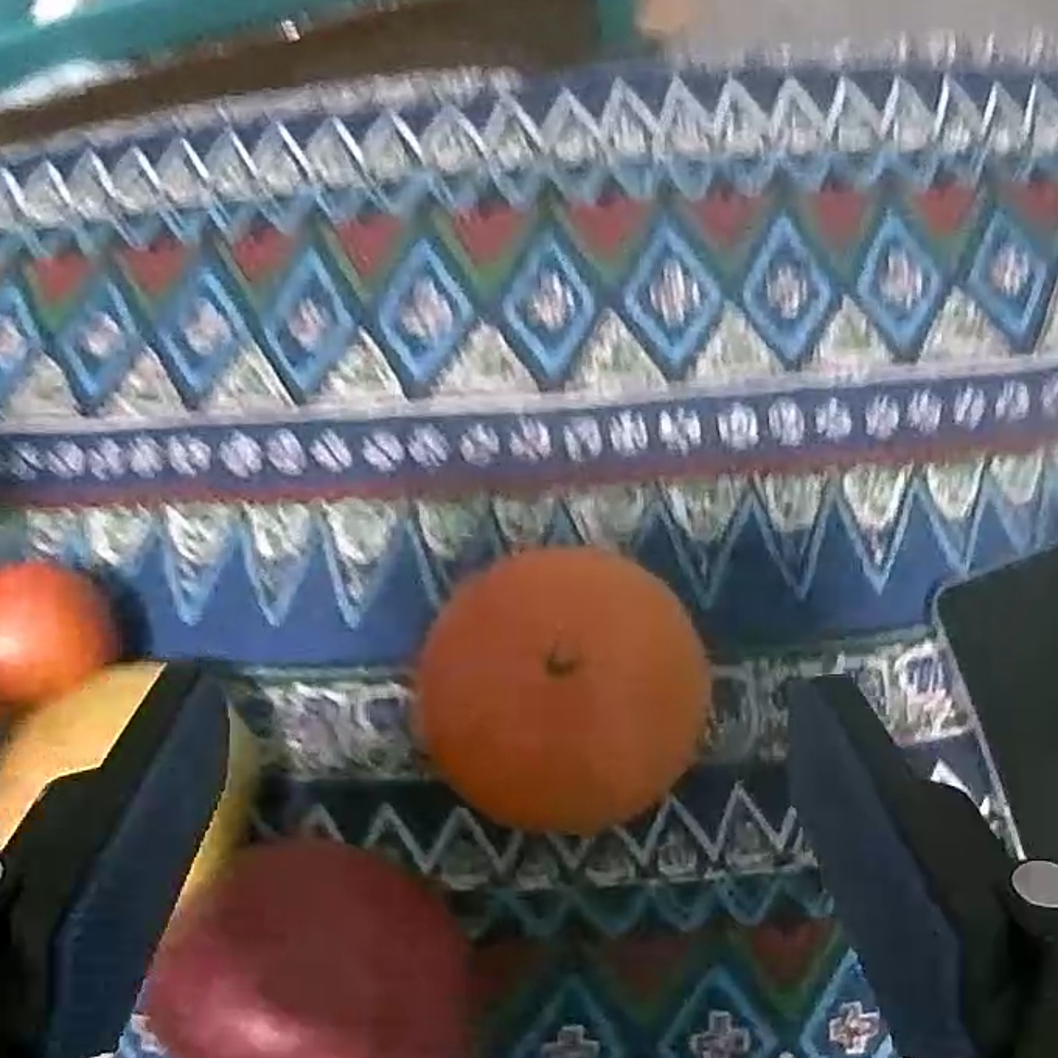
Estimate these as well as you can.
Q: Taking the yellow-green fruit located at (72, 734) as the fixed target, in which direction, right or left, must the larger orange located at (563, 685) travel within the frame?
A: left
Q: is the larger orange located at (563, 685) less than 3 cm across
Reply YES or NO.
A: NO
